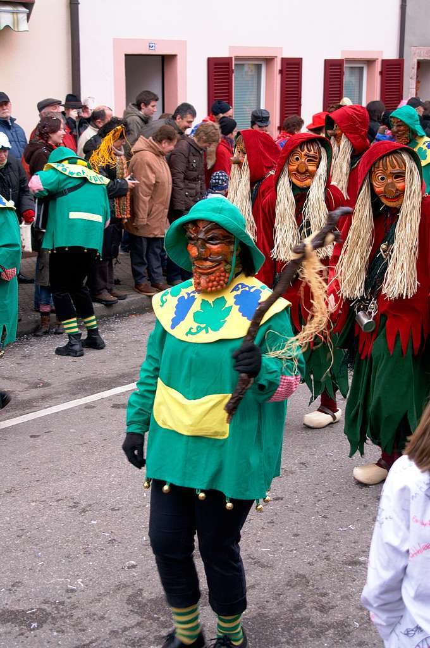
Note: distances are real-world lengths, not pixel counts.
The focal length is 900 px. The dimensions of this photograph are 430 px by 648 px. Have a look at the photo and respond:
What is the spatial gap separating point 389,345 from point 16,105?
320 inches

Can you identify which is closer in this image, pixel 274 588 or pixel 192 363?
pixel 192 363

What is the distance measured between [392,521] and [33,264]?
30.8 feet

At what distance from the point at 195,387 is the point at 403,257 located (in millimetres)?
1796

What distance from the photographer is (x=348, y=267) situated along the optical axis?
489 centimetres

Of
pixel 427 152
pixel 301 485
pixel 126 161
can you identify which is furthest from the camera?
pixel 126 161

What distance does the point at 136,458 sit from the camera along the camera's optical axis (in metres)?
3.42

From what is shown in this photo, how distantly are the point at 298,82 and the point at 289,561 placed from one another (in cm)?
1254

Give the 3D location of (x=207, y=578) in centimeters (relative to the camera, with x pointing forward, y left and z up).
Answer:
(340, 3, -96)

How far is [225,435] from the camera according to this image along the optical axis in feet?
10.7

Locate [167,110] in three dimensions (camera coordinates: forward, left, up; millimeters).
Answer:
(14023, 733, 3318)

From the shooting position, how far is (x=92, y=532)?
465 centimetres

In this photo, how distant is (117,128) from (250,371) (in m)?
6.66

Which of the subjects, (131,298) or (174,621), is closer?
(174,621)

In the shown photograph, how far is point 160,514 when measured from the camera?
131 inches

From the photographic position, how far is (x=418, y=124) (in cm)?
791

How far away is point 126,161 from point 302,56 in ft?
21.9

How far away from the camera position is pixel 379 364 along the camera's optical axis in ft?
15.9

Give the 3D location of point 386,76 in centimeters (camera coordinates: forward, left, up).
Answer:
(1747, -333, 478)

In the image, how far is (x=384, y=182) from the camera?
4.75m

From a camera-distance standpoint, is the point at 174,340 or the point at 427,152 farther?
the point at 427,152

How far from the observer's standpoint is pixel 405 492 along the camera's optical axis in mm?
2191

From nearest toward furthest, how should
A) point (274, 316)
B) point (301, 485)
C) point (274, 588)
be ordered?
1. point (274, 316)
2. point (274, 588)
3. point (301, 485)
